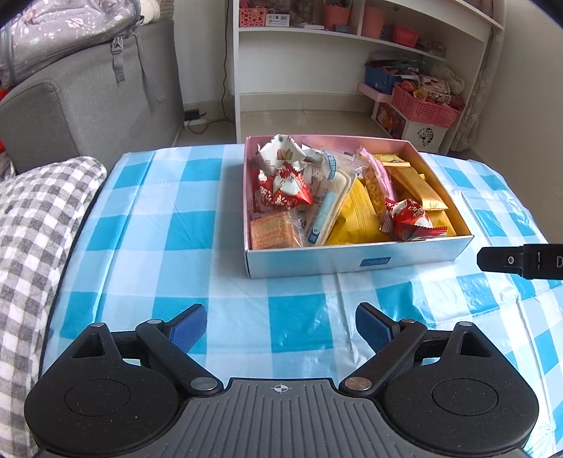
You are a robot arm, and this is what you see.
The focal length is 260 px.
Between the surface at (289, 141) and the shallow white box @ (352, 258), the object deeper in the scene is the surface at (289, 141).
The z-distance from the camera to the surface at (190, 99) is 40 inches.
The segment joining the biscuit pack @ (274, 230) and the shallow white box @ (352, 258) has a length of 3 inches.
Of the gold bar @ (417, 186) and the surface at (337, 58), the one sitting further away is the surface at (337, 58).
The white shelf @ (355, 37) is farther from the camera than the grey sofa @ (88, 98) by 19 inches.
When the biscuit pack @ (274, 230) and the surface at (338, 98) are compared by camera distance, the farther is the surface at (338, 98).
As far as I can tell, the surface at (227, 234) is 11 inches from the camera.
Seen from the camera, the surface at (67, 142) lies at a depth of 11 inches.
